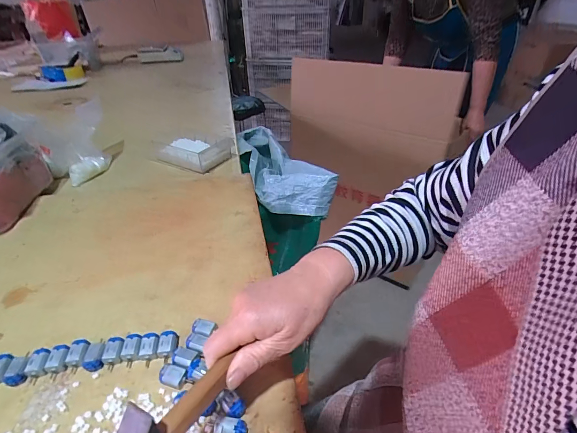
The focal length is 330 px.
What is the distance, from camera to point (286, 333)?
27.4cm

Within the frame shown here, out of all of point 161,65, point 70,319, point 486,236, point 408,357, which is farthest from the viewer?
point 161,65

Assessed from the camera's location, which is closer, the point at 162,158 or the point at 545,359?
the point at 545,359

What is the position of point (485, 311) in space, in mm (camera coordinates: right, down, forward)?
(149, 72, 248)

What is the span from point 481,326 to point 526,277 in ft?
0.168

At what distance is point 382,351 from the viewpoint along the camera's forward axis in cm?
123.4

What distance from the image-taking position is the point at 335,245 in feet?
1.107

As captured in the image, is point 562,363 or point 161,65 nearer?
point 562,363

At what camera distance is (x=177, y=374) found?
34.0cm

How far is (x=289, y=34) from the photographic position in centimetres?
247.2

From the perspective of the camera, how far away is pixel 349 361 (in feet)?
3.991

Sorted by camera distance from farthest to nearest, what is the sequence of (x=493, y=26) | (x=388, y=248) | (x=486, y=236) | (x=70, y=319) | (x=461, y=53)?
1. (x=461, y=53)
2. (x=493, y=26)
3. (x=70, y=319)
4. (x=388, y=248)
5. (x=486, y=236)

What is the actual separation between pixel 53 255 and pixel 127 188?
0.665 ft

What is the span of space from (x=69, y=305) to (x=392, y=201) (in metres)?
0.442

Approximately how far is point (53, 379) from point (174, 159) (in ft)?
1.700

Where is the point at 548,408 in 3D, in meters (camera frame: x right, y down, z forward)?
(0.145, 0.107, 0.183)

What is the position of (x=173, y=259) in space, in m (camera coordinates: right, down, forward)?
(-0.175, 0.065, 0.496)

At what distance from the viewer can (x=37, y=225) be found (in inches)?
22.56

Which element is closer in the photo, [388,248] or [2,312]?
[388,248]

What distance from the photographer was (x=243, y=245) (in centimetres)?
52.2

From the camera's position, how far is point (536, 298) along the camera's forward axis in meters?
0.205

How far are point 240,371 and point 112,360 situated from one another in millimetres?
185

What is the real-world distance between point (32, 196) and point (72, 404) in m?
0.455
